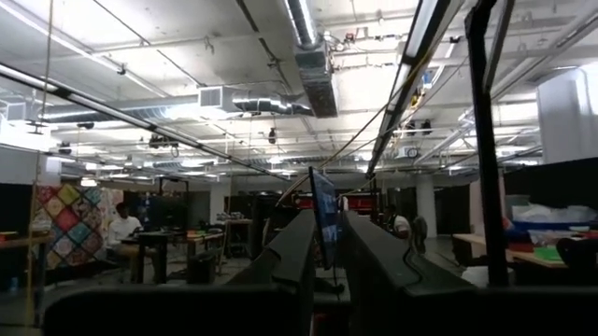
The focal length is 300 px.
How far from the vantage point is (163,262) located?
4299 millimetres

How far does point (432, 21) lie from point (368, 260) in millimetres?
1898

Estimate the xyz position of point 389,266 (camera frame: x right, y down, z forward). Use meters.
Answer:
(0.019, 0.021, 0.066)

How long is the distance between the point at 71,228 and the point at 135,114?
2832 millimetres

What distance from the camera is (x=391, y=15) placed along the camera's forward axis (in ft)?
8.928

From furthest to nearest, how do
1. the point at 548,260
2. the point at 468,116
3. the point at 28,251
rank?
the point at 468,116
the point at 28,251
the point at 548,260

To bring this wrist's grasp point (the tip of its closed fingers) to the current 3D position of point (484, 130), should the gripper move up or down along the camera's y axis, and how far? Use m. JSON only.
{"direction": "up", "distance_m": 0.128}

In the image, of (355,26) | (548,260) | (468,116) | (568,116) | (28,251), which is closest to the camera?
(548,260)

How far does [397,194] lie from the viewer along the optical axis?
524.8cm

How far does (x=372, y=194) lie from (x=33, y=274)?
4840mm

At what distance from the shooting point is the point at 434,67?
3.362 meters

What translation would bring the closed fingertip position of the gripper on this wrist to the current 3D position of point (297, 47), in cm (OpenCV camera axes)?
(-4.7, -113.5, 261.5)

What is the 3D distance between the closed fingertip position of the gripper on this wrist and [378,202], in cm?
525.9

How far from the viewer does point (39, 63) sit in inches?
133.37

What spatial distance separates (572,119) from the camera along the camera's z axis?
10.865 feet

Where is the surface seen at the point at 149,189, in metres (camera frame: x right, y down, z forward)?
(-2.769, 0.333, 5.501)

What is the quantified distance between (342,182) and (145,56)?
3.451 m

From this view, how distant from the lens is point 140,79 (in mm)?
3823

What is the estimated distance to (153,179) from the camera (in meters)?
5.549

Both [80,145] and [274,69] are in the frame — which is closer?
[274,69]

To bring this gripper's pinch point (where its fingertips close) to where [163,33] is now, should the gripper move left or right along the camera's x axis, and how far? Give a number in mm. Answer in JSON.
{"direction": "left", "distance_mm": 1413}

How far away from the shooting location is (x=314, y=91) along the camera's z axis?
339.8 centimetres

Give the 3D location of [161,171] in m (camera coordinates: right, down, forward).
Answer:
(-2.665, 0.009, 5.721)

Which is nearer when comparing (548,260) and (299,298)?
(299,298)

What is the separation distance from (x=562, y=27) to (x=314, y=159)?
3.867m

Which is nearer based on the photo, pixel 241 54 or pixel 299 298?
pixel 299 298

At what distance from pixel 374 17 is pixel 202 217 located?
4.176m
